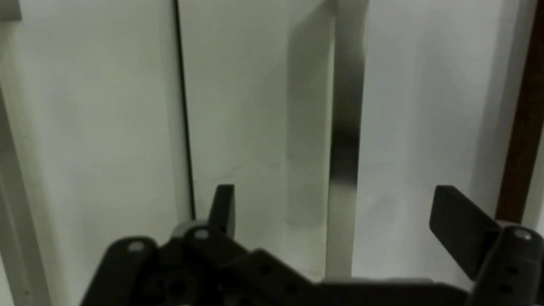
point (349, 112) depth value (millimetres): 151
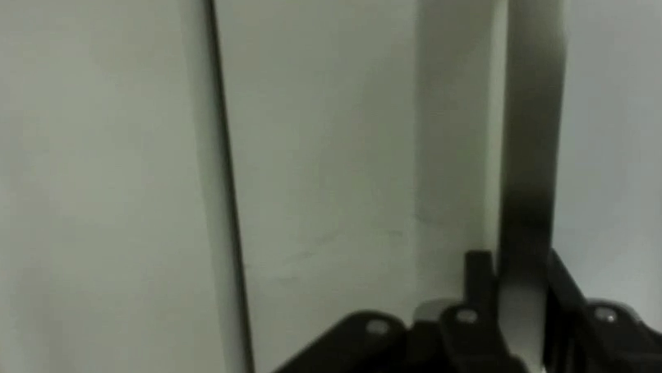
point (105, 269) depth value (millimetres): 196
